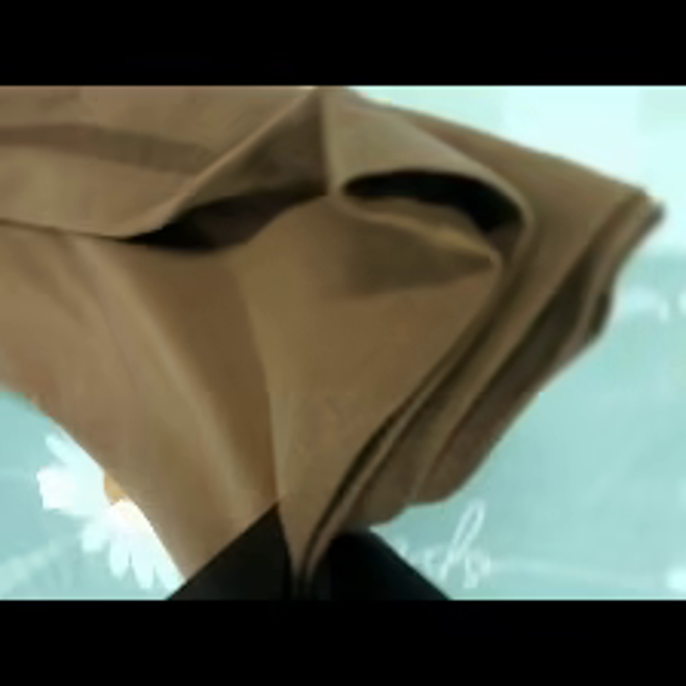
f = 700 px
- Give me the difference in range between point (552,491) and point (565,120), the first being farther. Report lengths in inches. Just the number.
= 2.1
- Estimate how far point (659,393) lies from point (552,491) in the physical scene. Report lengths in inches. Just the number.
= 2.3
- Report the depth value at point (647,497). Report lengths in inches. Just the number.
= 10.6
- Point (372,568) and point (565,117): which of them is farther from the lens?
= point (565,117)
- How far from the camera would you say point (635,430) is, in inches? Just the number.
= 10.2
- is the camera less than 20 inches away from point (659,393)
Return a boolean.
= true
